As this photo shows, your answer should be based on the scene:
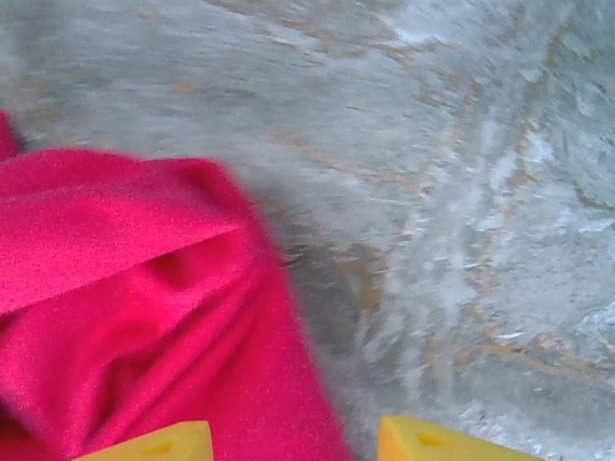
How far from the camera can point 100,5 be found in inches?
9.16

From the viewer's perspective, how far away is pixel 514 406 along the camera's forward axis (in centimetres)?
21.0

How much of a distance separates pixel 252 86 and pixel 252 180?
0.042 metres

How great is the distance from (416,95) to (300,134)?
53mm

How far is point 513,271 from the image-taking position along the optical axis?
211 millimetres

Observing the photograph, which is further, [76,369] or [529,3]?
[529,3]

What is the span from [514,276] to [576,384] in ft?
0.173

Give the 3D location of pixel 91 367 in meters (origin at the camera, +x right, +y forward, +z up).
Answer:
(-0.070, 0.154, -0.045)

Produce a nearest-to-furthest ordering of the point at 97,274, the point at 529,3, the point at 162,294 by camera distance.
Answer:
the point at 97,274 → the point at 162,294 → the point at 529,3

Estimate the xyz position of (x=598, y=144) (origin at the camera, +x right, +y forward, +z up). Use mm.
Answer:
(120, 207, 35)

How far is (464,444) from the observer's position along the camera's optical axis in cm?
7.7

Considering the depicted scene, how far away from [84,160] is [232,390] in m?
0.087

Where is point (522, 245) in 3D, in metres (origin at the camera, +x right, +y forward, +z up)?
(0.091, 0.210, -0.007)

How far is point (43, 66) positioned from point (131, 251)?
16.1 centimetres

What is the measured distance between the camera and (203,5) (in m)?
0.227

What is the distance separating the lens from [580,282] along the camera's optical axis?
0.681ft

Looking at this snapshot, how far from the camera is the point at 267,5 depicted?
0.733ft

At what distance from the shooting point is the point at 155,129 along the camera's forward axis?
229 mm

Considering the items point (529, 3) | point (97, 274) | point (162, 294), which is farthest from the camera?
point (529, 3)

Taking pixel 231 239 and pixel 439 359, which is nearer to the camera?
pixel 231 239

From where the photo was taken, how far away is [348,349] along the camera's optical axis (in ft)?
0.717

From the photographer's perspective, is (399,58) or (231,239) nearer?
(231,239)

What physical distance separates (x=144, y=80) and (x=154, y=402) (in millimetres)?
150
